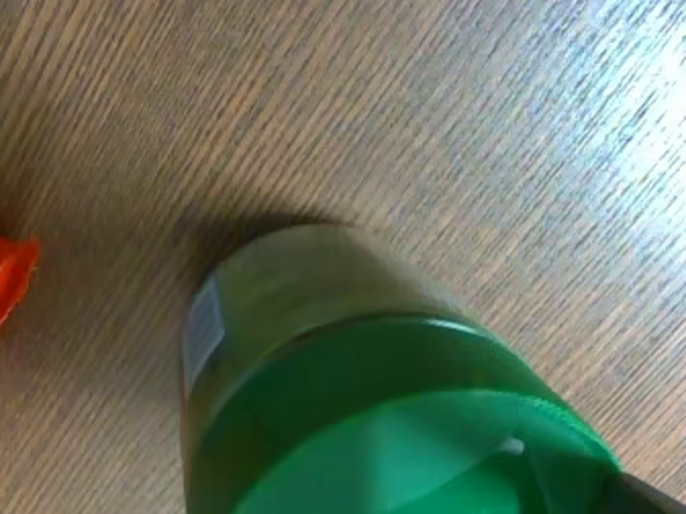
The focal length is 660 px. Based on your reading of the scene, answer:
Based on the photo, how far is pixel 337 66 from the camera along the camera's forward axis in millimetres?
155

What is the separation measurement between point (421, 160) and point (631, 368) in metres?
0.085

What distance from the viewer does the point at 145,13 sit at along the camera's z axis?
0.475 feet

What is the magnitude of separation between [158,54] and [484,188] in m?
0.085

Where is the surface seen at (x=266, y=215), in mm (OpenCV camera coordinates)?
(-19, -10, 165)

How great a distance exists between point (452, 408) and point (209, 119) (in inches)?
3.85

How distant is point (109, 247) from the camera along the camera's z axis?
0.162 meters

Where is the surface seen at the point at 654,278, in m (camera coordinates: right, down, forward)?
(0.080, 0.006, 0.184)

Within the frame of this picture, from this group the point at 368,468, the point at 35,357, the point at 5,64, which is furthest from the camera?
the point at 35,357

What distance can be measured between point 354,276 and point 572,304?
81 millimetres

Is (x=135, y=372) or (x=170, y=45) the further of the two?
(x=135, y=372)

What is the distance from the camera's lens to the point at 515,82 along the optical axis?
161mm

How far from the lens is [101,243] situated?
16.2 cm

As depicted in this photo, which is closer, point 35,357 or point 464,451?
point 464,451

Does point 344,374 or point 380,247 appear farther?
point 380,247

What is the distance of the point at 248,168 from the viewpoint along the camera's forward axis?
160mm

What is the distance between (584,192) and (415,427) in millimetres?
108

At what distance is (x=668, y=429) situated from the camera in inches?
7.96

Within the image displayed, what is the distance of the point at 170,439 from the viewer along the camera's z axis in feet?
0.605

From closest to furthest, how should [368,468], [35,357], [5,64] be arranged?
[368,468] < [5,64] < [35,357]

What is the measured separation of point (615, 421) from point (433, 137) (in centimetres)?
10.0

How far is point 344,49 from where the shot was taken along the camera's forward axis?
153 millimetres

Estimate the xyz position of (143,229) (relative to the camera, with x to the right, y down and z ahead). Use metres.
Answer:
(-0.050, -0.007, 0.162)
